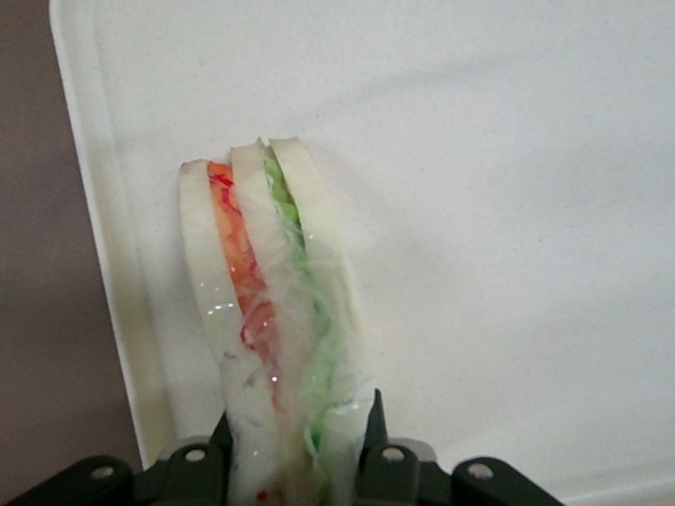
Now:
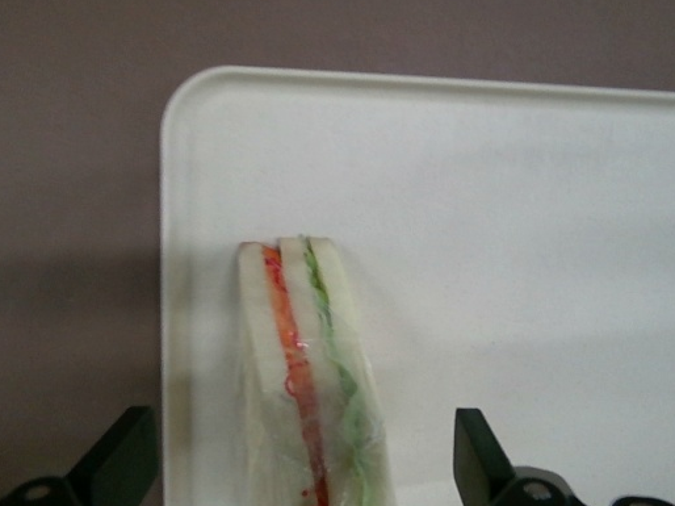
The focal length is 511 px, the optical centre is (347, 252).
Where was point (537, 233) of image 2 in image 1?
[574, 85]
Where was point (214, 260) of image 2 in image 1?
[160, 192]
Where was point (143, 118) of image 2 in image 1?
[28, 18]
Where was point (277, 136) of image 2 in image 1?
[210, 11]
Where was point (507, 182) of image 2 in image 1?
[523, 23]
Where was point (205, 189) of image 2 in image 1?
[129, 100]
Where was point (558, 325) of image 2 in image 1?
[620, 202]
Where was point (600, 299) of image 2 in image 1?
[668, 159]
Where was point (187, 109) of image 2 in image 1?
out of view
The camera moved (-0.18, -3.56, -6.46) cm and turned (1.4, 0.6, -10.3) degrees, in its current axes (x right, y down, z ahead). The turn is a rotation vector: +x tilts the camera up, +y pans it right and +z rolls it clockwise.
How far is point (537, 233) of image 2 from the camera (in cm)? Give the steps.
Same point in image 1: (574, 85)
Lens distortion: small
Corrected for the turn = (574, 85) rotated by (-1.4, -0.6, 10.3) degrees = (591, 142)
Shift in y = 142 - 233 = -91 px
Pixels from centre = 142 - 252 = -110 px
Depth = (focal length * move down - pixels from centre * move ahead) / shift = (511 * (-3.56) - (-110) * (-6.46)) / (-91) = (-1819.16 - 710.6) / (-91) = -2529.76 / (-91) = 27.8 cm
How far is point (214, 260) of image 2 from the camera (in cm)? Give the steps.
Same point in image 1: (160, 192)
Lens distortion: small
Corrected for the turn = (160, 192) rotated by (-1.4, -0.6, 10.3) degrees = (167, 171)
Shift in y = 171 - 260 = -89 px
Pixels from centre = 171 - 252 = -81 px
Depth = (focal length * move down - pixels from centre * move ahead) / shift = (511 * (-3.56) - (-81) * (-6.46)) / (-89) = (-1819.16 - 523.26) / (-89) = -2342.42 / (-89) = 26.3 cm
